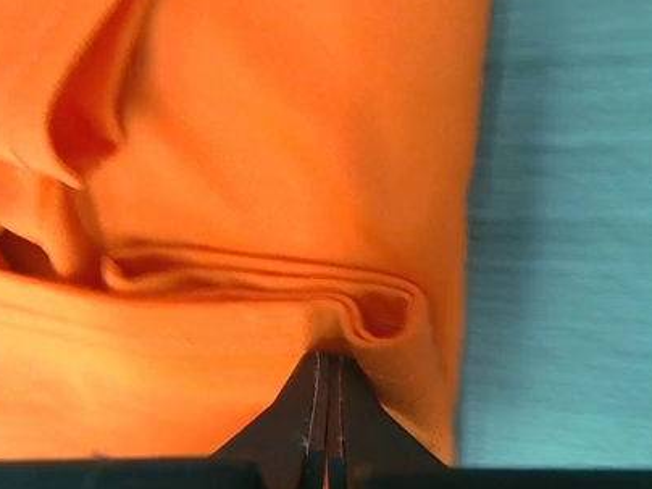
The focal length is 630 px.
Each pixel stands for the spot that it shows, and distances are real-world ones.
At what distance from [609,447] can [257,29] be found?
117mm

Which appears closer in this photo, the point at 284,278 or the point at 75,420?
the point at 284,278

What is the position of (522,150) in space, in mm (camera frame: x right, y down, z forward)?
(37, -18, 121)

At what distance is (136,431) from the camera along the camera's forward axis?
180mm

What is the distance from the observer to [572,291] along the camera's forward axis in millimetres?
127

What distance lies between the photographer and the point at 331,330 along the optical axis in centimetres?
13.6

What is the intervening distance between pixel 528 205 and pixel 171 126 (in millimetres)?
77

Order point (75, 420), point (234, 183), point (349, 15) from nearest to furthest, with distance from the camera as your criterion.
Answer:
point (349, 15) → point (234, 183) → point (75, 420)

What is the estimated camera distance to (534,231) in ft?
0.41

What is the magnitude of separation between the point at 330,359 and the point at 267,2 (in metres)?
0.07

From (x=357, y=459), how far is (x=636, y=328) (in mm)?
73

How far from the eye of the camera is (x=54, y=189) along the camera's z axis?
0.504ft

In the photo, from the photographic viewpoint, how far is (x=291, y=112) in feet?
0.43

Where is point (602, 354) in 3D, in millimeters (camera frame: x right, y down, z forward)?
(58, 23, 129)

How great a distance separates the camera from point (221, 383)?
0.16 metres

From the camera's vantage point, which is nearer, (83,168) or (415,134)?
(415,134)

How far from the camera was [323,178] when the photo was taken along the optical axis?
0.432 ft

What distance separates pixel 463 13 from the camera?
0.371 ft

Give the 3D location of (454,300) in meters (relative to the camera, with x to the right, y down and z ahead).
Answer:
(0.027, 0.012, 0.134)

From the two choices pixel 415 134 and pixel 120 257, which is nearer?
pixel 415 134

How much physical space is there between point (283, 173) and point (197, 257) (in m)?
0.03

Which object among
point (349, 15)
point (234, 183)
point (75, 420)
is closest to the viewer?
point (349, 15)
